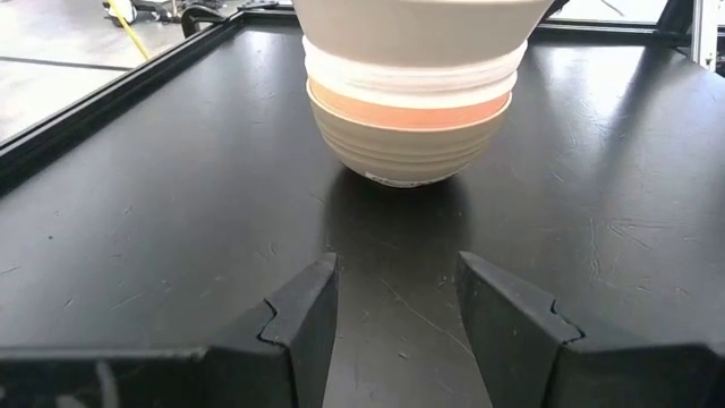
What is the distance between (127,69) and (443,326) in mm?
3800

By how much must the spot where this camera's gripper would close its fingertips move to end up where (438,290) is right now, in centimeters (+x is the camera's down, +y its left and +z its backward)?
(3.2, -3.5, -11.6)

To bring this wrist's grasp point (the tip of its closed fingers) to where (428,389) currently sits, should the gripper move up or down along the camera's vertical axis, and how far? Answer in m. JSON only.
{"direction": "down", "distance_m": 0.071}

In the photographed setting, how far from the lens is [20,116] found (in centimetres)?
248.1

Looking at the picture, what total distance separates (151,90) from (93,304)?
33.1 cm

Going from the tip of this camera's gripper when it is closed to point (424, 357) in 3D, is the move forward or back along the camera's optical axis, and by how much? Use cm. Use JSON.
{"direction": "forward", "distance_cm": 8.4}

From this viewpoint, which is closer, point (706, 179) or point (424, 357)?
point (424, 357)

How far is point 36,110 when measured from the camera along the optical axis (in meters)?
2.54

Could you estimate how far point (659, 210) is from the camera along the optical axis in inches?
11.17

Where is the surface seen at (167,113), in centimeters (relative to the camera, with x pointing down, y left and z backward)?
(-10.4, 22.1, -40.5)

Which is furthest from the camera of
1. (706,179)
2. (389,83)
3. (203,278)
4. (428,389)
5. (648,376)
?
(706,179)

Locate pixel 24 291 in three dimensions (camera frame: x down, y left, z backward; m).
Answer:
(0.052, 0.211, -0.224)

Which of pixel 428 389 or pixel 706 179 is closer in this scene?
pixel 428 389

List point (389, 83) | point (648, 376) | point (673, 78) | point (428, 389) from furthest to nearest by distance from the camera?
point (673, 78) → point (389, 83) → point (428, 389) → point (648, 376)

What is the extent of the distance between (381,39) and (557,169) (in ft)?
0.71

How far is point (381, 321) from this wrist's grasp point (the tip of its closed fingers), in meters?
0.11

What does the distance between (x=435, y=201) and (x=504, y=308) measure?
0.720 ft

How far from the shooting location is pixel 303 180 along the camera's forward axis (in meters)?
0.31

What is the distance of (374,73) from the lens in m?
0.21

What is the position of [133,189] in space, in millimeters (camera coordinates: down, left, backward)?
(-15, 193, -302)

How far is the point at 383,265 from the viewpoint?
9.51 inches

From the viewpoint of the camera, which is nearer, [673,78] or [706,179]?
[706,179]

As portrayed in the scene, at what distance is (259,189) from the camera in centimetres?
30.2

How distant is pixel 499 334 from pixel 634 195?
293mm

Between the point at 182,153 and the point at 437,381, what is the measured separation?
29.8 centimetres

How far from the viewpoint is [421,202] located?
29.1cm

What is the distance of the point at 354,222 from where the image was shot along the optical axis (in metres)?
0.27
